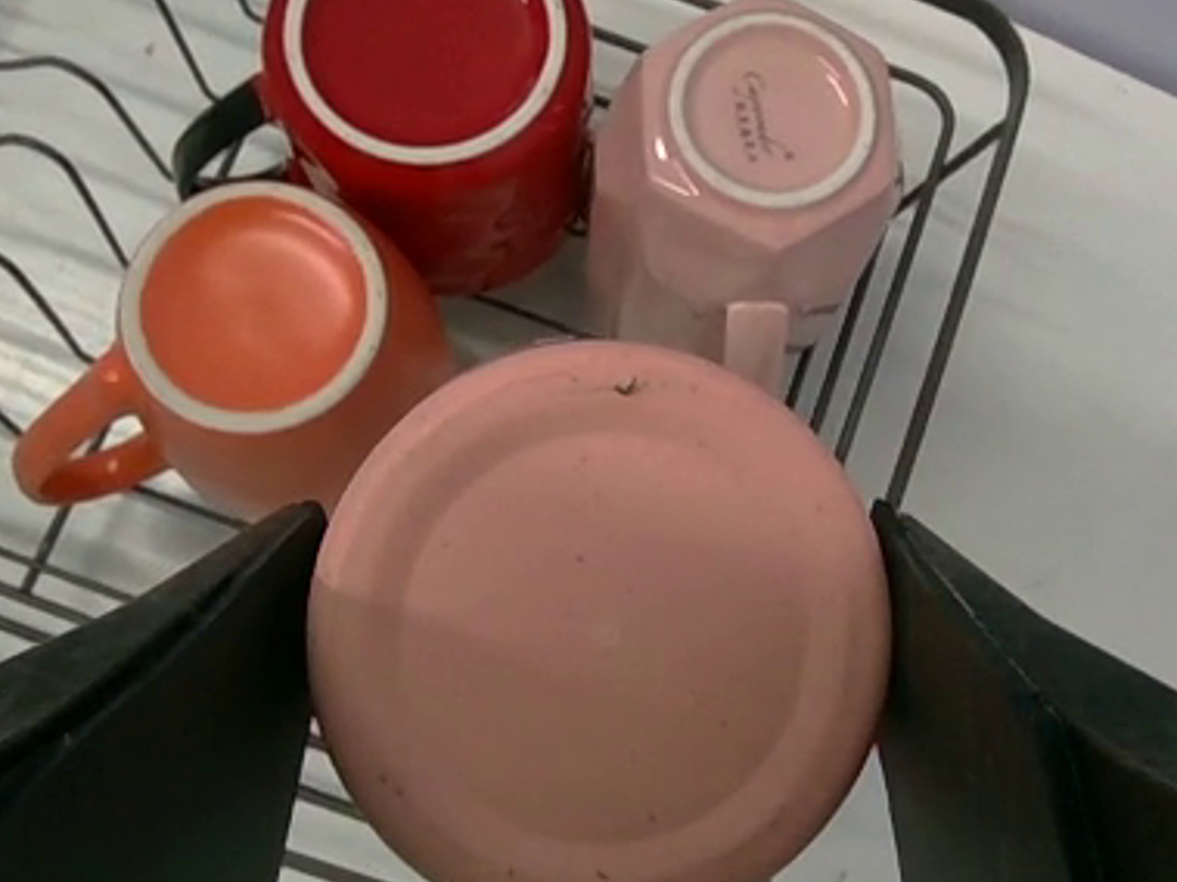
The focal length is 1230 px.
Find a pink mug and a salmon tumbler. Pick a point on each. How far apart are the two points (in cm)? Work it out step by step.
Pink mug: pixel (746, 163), depth ≈ 27.6 cm
Salmon tumbler: pixel (588, 585), depth ≈ 12.4 cm
Gap in the image plane ≈ 7.7 cm
Depth gap = 27.6 - 12.4 = 15.2 cm
Distance = √(gap in the image plane² + depth gap²) = √(7.7² + 15.2²) = 17.0 cm
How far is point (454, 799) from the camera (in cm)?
12.2
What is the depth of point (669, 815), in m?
0.12
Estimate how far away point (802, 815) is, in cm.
12.3
